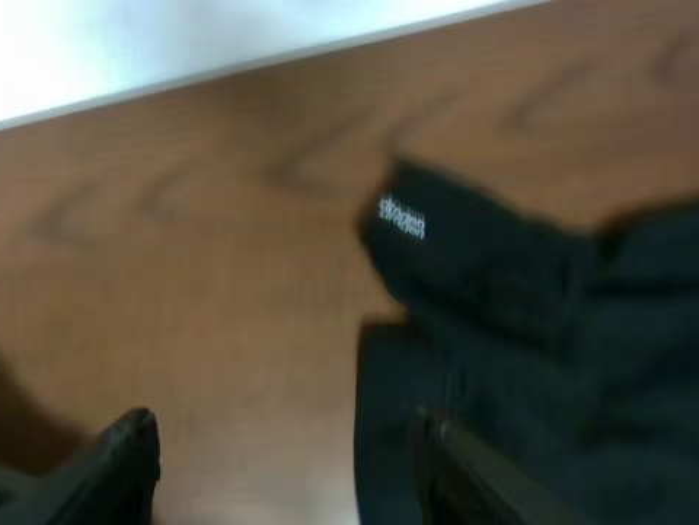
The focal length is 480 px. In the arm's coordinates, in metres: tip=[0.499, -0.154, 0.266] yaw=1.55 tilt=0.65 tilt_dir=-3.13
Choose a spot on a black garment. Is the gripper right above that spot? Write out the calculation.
Black garment: pixel (568, 344)
Where the gripper would land: (291, 374)
Offset right in the picture ≈ 0.207 m
Offset up in the picture ≈ 0.023 m
Picture right, in the arm's axes = (cos(yaw), sin(yaw)) = (cos(1.55), sin(1.55)) = (0.021, 1.000)
Picture up, in the arm's axes = (-sin(yaw), cos(yaw)) = (-1.000, 0.021)
Move = offset right × picture right + offset up × picture up = 0.207 × (0.021, 1.000) + 0.023 × (-1.000, 0.021) = (-0.019, 0.207) m
Target = tip + move = (0.499, -0.154) + (-0.019, 0.207) = (0.480, 0.053) m
Length of the move = √((-0.019)² + 0.207²) = 0.208 m
Lined up (within 0.02 m)? 0.208 ≥ 0.02, so no
